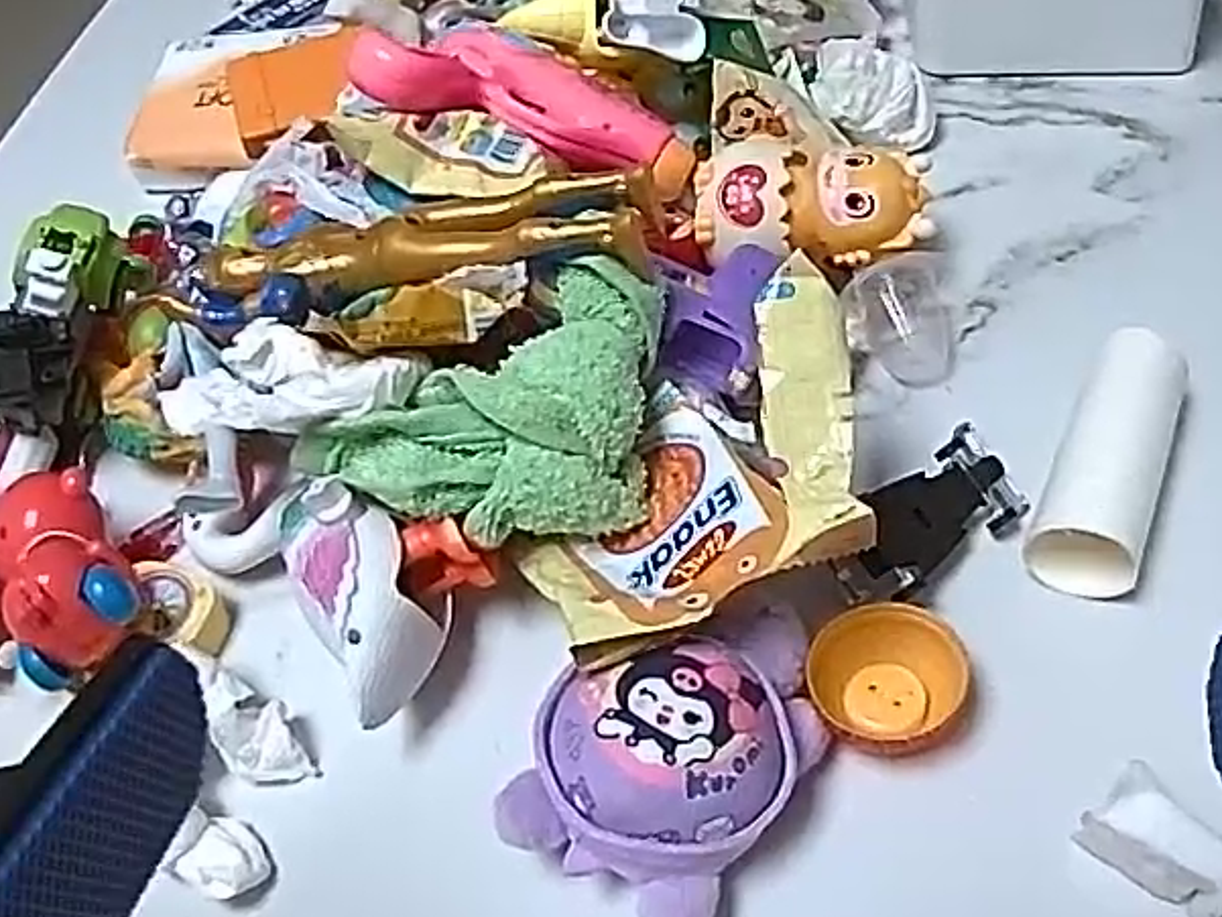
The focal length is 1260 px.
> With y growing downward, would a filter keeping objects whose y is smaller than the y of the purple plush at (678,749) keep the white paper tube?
yes
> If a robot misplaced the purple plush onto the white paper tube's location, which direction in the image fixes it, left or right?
left
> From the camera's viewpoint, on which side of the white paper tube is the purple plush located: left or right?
left
